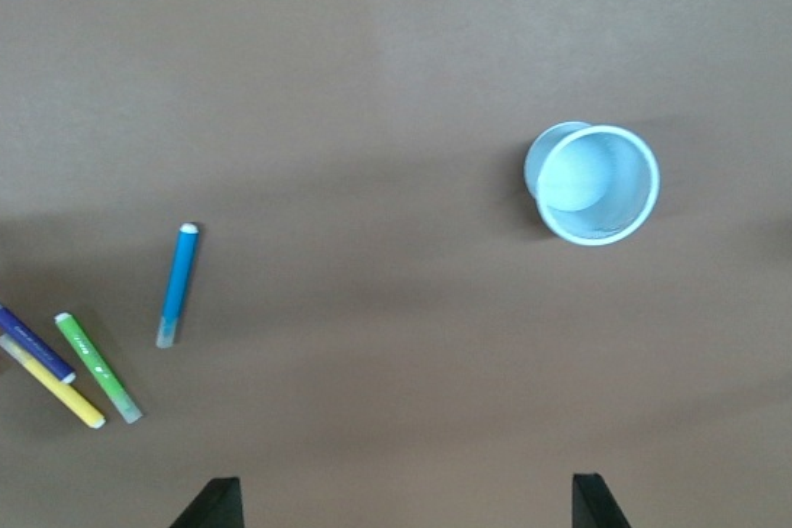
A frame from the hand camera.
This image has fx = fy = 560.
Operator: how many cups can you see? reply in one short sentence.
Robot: there is one cup.
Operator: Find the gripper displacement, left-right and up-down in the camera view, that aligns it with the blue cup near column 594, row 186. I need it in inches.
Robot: right: 6, up: 4
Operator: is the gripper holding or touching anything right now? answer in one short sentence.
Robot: no, the gripper isn't holding or touching anything.
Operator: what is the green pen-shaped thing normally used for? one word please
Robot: drawing
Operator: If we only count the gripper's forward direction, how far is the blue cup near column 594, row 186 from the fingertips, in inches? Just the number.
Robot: 14
